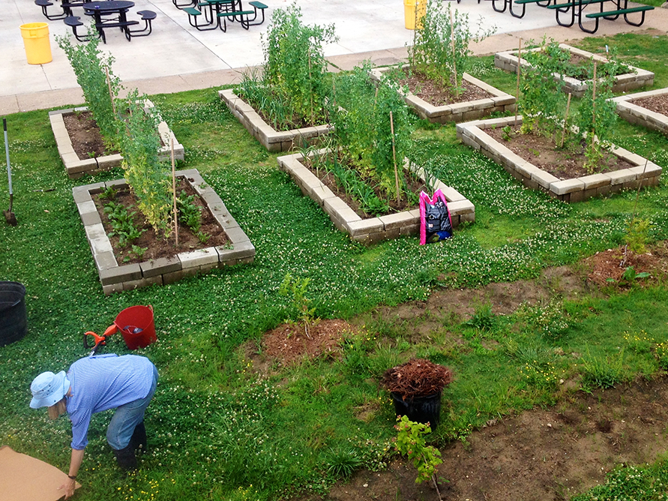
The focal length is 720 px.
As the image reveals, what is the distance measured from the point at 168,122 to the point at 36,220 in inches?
123

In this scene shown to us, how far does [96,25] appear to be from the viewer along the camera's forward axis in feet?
52.0

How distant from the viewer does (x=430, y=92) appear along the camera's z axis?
1142cm

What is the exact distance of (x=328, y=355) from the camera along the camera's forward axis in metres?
6.09

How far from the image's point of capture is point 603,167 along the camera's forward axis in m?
8.81

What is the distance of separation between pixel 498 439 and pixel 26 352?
4.03 metres

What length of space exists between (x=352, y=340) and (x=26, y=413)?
2629 mm

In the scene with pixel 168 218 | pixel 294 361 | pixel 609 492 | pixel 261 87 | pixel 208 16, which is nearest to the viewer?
pixel 609 492

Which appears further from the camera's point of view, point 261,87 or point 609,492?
point 261,87

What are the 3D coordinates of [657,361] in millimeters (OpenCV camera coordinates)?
(2686, 920, 5816)

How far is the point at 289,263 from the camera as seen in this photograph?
7.40 meters

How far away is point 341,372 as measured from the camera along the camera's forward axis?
5.93m

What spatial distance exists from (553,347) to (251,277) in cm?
299

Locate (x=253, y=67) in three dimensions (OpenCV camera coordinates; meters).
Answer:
(-1.49, -3.40, 13.44)

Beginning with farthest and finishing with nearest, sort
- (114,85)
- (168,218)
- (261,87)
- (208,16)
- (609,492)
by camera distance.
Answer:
(208,16) > (261,87) > (114,85) > (168,218) > (609,492)

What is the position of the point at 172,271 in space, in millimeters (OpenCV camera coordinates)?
(-1602, 205, 7199)

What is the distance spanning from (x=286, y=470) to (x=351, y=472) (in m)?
0.45

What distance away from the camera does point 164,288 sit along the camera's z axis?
7.15m

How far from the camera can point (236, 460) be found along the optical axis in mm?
5040

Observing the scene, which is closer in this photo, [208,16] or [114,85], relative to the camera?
[114,85]

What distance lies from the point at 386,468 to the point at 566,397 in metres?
1.58

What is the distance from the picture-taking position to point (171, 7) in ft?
64.4

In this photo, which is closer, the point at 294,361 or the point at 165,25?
the point at 294,361
